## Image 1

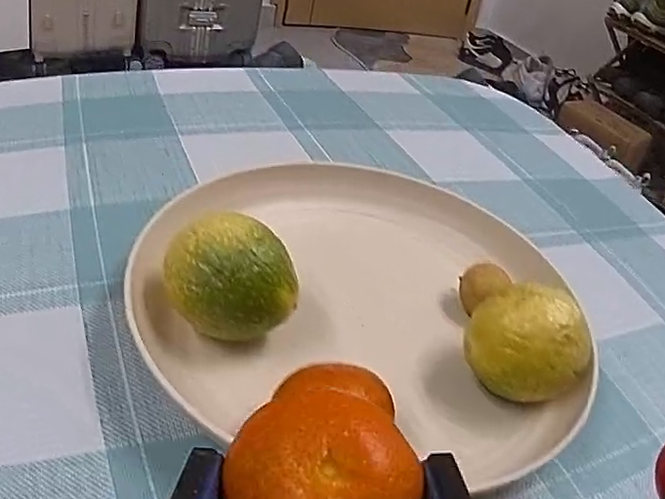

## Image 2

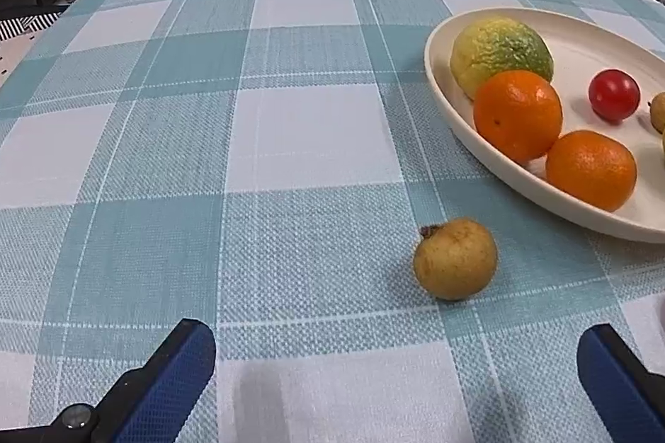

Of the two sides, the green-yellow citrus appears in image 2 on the right.
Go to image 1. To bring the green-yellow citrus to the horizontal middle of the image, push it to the right.
